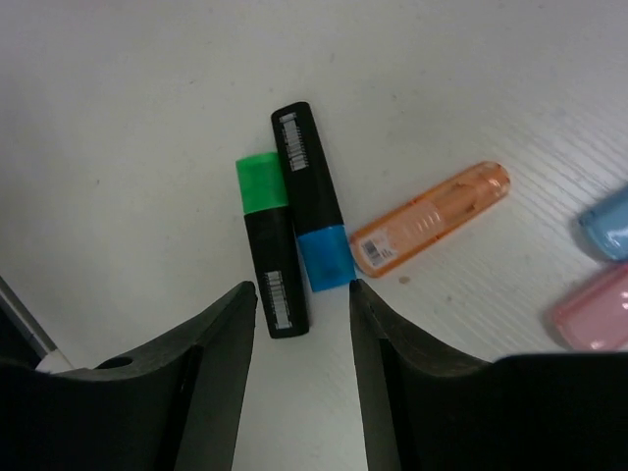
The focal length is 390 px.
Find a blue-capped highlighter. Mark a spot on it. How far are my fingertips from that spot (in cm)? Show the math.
Where the fingertips would meet: at (302, 288), depth ≈ 14.9 cm
Blue-capped highlighter: at (317, 218), depth ≈ 20.5 cm
Ahead = object depth - fingertip depth = 20.5 - 14.9 = 5.6 cm
Right of the fingertips ≈ 0.6 cm
Down from the fingertips ≈ -3.0 cm
Total distance = √(ahead² + right² + down²) = √(5.6² + 0.6² + (-3.0)²) = 6.4 cm
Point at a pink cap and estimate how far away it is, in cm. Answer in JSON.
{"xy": [592, 321], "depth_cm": 17.0}
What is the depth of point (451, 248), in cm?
19.9
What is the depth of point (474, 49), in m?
0.20
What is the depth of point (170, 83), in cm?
25.0
